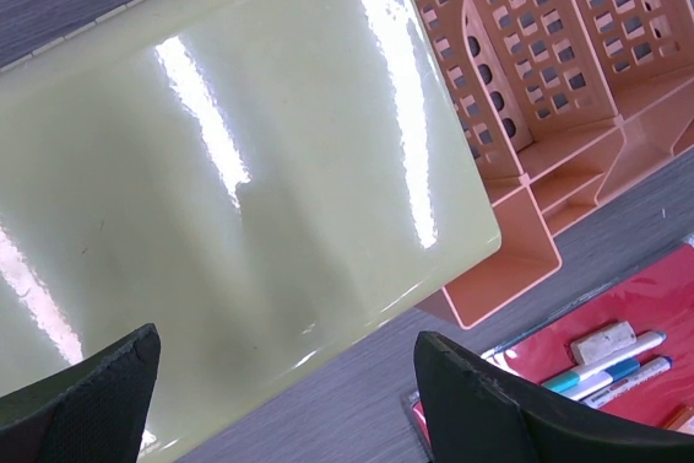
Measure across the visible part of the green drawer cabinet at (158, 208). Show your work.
Actual span ≈ 14.1 cm
Edge pixels: (66, 38), (262, 402)
Span in the image = √((262 − 66)² + (402 − 38)²) = 413 px
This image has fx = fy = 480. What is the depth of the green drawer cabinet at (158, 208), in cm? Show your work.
Depth = focal length × actual span / span in the image = 480 × 14.1 / 413 = 16.4 cm
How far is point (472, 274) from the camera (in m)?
0.378
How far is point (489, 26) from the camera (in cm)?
37.1
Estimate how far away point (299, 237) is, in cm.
17.8
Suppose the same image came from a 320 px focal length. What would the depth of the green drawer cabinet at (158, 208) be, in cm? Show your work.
Depth = focal length × actual span / span in the image = 320 × 14.1 / 413 = 10.9 cm
